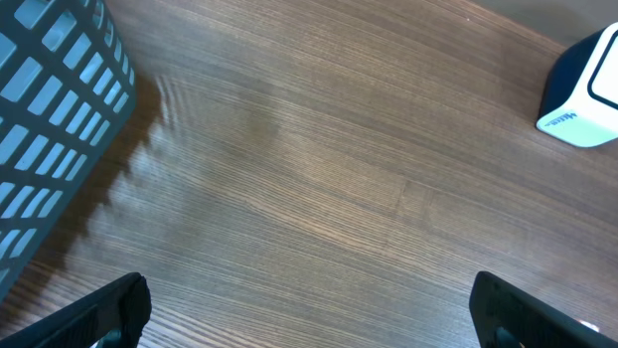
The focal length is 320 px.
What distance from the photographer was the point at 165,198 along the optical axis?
33.7cm

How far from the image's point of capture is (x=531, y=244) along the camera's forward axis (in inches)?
15.48

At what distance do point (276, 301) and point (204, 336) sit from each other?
78 millimetres

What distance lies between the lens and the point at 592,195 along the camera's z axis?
0.420 metres

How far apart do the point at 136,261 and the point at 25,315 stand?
0.105 m

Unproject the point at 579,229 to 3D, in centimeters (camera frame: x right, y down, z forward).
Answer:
(34.7, 7.1, 40.8)

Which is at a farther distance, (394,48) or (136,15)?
(394,48)

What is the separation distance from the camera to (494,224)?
39.0 centimetres

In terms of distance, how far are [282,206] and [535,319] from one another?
11.72 inches

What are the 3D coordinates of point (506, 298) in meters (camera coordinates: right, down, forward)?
(0.048, 0.030, 0.078)

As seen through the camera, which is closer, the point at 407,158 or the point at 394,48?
the point at 407,158

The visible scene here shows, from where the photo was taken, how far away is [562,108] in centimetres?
38.4

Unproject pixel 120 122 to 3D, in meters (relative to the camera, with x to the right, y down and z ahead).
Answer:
(-0.193, -0.052, 0.329)

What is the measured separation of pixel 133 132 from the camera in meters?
0.345

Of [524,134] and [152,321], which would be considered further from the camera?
[524,134]

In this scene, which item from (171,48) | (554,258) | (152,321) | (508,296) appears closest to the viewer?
(508,296)

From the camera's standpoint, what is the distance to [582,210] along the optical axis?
1.356 ft

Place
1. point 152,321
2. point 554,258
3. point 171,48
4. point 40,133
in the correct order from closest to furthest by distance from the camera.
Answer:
point 40,133
point 152,321
point 171,48
point 554,258

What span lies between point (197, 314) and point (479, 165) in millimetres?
368

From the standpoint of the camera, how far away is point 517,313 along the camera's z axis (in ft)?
0.241

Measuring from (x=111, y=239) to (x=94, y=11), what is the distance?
0.697 feet

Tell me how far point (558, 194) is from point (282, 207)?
35.7 centimetres

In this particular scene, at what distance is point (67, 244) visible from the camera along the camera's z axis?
31.5 cm
